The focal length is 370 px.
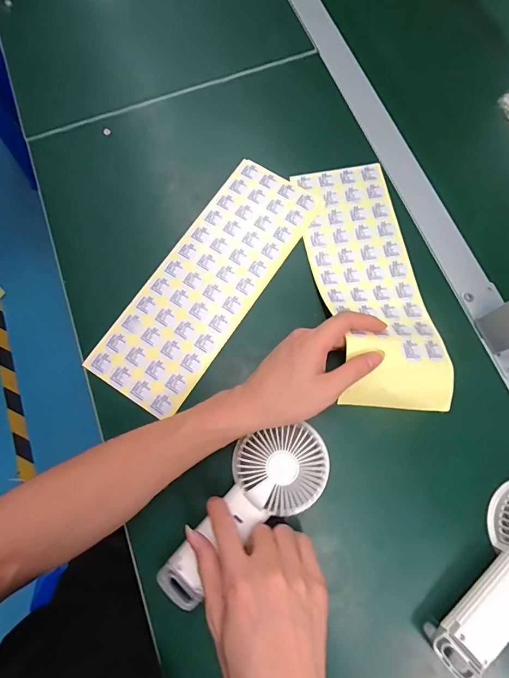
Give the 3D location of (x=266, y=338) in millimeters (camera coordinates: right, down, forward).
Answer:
(13, -1, 390)

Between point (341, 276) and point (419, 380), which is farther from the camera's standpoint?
point (341, 276)

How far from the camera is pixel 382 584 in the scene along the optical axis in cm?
33.0

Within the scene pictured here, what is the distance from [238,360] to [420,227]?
254 mm

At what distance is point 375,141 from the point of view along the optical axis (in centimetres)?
44.6

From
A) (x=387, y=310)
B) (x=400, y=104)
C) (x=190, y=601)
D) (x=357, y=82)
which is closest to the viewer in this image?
(x=190, y=601)

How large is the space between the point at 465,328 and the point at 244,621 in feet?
1.08

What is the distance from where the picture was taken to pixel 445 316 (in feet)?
1.28

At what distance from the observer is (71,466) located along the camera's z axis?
0.32m

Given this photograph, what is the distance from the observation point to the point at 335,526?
343mm

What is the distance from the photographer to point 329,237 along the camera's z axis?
16.60 inches

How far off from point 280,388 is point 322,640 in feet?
0.57

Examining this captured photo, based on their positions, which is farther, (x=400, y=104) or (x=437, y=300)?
(x=400, y=104)

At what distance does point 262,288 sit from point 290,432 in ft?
0.53

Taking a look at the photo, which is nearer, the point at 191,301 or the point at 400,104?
the point at 191,301

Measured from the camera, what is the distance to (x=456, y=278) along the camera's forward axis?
0.40 meters

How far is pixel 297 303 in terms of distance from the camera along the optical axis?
397 mm

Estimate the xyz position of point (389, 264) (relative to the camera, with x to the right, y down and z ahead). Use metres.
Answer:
(0.150, -0.082, 0.411)

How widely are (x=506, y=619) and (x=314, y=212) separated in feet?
1.36

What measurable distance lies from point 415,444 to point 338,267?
0.20 metres

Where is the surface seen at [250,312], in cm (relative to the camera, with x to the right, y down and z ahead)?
(-0.4, -2.8, 40.0)

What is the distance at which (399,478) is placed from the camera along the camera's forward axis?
0.35 m

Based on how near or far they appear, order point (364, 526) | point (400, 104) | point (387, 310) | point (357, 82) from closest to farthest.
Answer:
1. point (364, 526)
2. point (387, 310)
3. point (357, 82)
4. point (400, 104)
